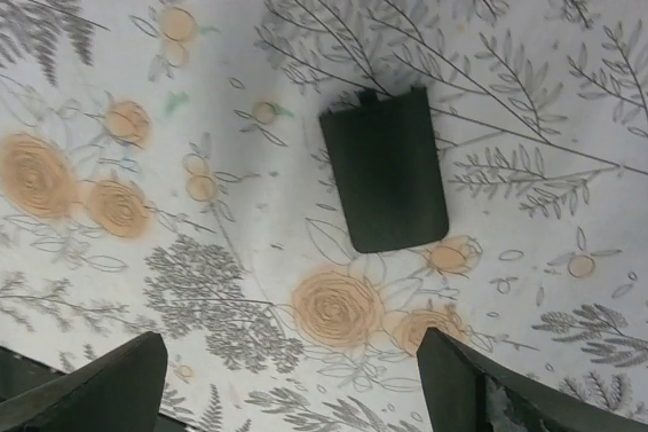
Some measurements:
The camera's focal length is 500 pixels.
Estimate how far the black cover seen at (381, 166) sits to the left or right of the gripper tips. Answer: 0.032 meters right, roughly.
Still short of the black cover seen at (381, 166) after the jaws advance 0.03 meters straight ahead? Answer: yes
